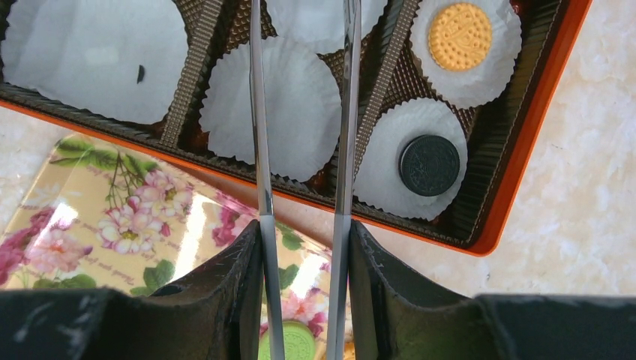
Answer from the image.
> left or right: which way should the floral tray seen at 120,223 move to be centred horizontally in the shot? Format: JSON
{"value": "right"}
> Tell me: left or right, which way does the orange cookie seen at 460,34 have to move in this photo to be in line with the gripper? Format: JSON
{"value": "left"}
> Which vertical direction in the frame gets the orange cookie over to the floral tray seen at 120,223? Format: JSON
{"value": "down"}
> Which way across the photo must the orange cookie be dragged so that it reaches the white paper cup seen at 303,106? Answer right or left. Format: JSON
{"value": "left"}
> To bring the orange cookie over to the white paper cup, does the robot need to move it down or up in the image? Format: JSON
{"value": "down"}
